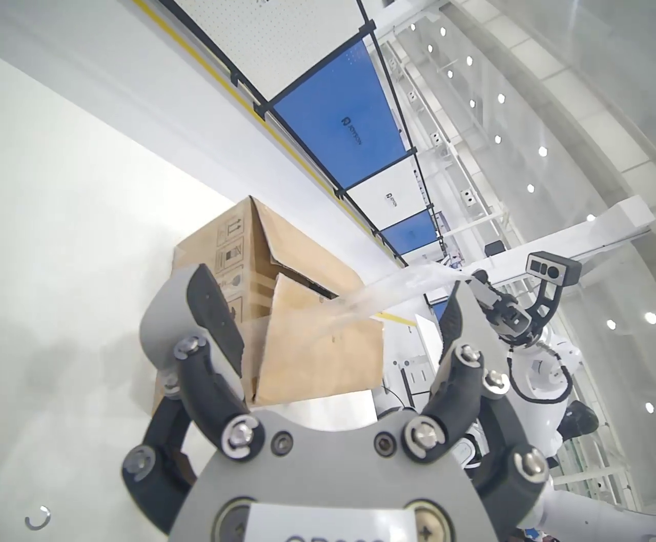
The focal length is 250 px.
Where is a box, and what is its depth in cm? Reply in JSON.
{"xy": [256, 237], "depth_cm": 28.9}
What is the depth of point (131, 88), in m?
1.06
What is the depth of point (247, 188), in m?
1.61
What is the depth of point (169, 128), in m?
1.19
